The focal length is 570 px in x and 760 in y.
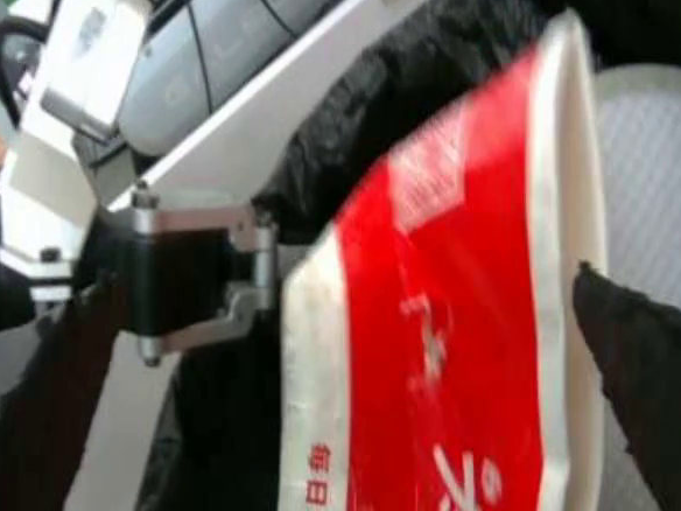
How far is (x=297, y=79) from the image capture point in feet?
1.708

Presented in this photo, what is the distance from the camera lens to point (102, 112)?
0.210 meters

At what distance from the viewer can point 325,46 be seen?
0.522 metres

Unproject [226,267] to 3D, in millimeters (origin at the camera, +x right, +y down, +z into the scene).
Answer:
(-45, 4, 222)

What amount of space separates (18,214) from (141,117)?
2.801 ft

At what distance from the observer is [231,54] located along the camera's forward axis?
1008mm

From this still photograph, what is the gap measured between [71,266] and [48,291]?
0.41 inches

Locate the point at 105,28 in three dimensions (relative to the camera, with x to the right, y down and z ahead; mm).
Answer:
(-89, -64, 214)

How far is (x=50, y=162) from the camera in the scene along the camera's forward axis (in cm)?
20.3

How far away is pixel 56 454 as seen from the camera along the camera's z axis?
9.5 cm

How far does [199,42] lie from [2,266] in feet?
2.791

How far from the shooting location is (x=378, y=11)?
529 millimetres

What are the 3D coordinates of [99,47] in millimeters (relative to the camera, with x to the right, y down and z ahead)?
(-91, -59, 213)

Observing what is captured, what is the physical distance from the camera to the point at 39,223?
19.9 centimetres

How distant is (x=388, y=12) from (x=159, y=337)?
396 millimetres

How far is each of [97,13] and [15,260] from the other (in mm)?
76

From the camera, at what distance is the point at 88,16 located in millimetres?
212
